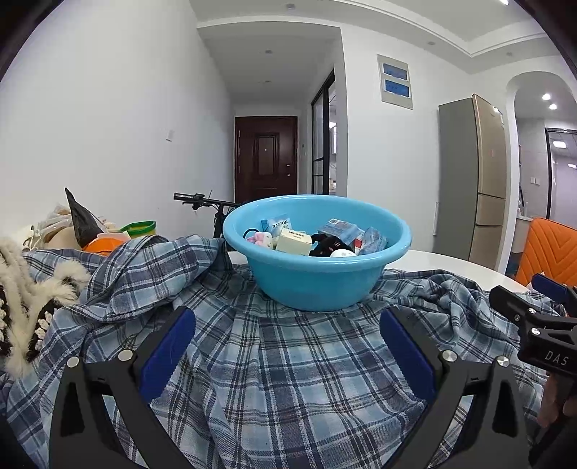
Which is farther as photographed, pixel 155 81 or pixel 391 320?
pixel 155 81

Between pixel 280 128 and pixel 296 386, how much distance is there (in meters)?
4.385

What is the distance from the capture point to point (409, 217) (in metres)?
1.716

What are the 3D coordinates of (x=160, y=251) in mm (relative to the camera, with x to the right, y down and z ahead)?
(-158, 10, 242)

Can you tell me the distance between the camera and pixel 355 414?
14.6cm

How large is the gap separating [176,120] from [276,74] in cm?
200.5

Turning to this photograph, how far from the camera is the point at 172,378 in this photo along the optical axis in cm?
15.1

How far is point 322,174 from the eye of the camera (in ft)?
8.904

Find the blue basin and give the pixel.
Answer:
(317, 277)

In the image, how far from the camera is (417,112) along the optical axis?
1.450 metres

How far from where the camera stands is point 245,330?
26.0cm

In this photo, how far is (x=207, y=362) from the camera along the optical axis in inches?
8.02

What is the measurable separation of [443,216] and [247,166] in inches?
137.03

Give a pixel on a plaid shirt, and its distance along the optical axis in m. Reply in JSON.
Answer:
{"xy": [288, 360], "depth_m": 0.222}

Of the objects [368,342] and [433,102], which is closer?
[368,342]

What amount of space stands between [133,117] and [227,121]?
2610mm

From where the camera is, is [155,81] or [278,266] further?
[155,81]

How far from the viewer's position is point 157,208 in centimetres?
112.1

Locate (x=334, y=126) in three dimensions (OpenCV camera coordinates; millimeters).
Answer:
(547, -1404, 2347)
